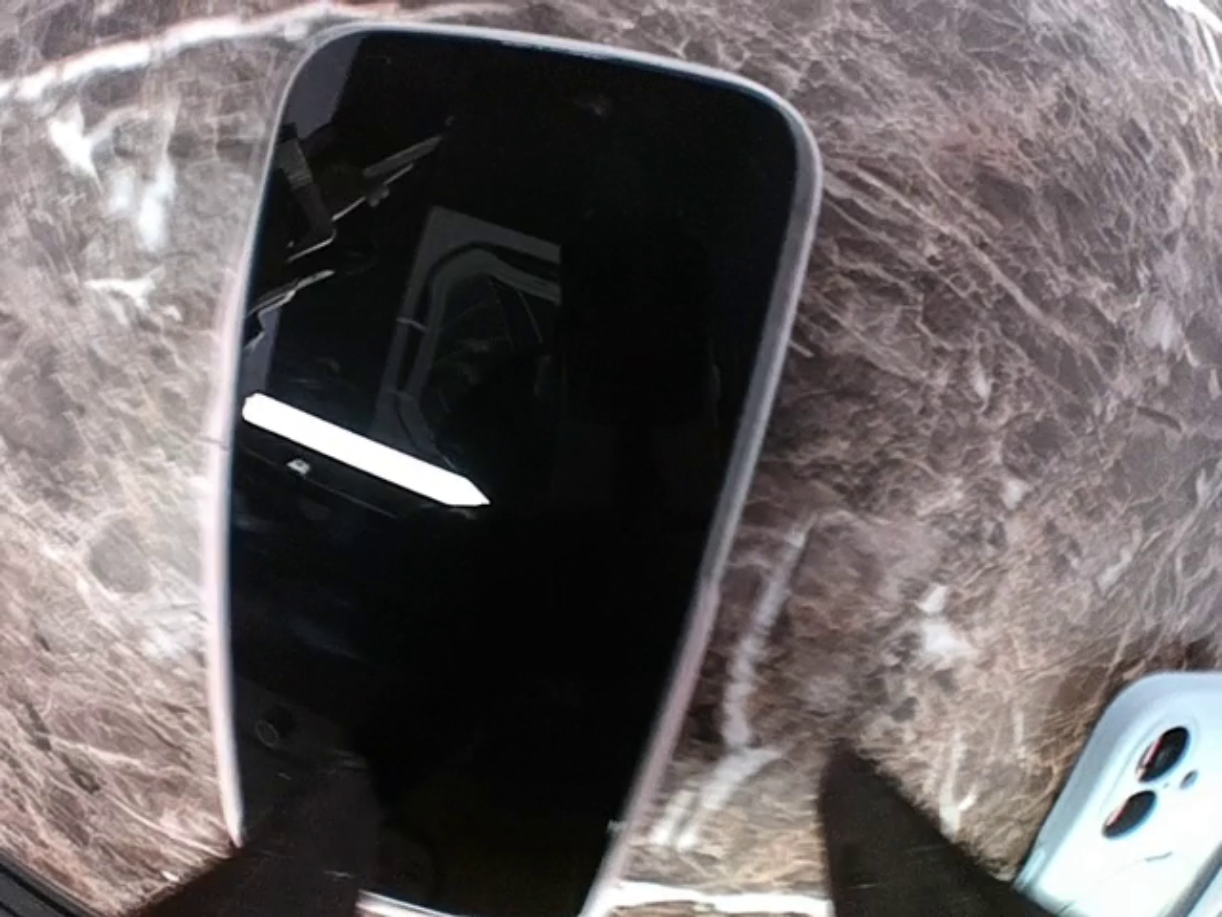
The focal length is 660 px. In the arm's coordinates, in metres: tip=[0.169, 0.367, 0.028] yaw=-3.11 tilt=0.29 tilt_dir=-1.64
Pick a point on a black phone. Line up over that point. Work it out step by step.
Black phone: at (527, 256)
Going straight down, the gripper lands at: (593, 740)
Offset right in the image ≈ -0.009 m
Offset up in the image ≈ 0.080 m
Image right, in the arm's axes = (cos(yaw), sin(yaw)) = (cos(-3.11), sin(-3.11)) = (-1.000, -0.032)
Image up, in the arm's axes = (-sin(yaw), cos(yaw)) = (0.032, -1.000)
Move = offset right × image right + offset up × image up = -0.009 × (-1.000, -0.032) + 0.080 × (0.032, -1.000) = (0.012, -0.080) m
New position = tip + move = (0.169, 0.367) + (0.012, -0.080) = (0.181, 0.287) m
Distance to move = √(0.012² + (-0.080)²) = 0.081 m
Lined up before moving (within 0.02 m)? 0.081 ≥ 0.02, so no
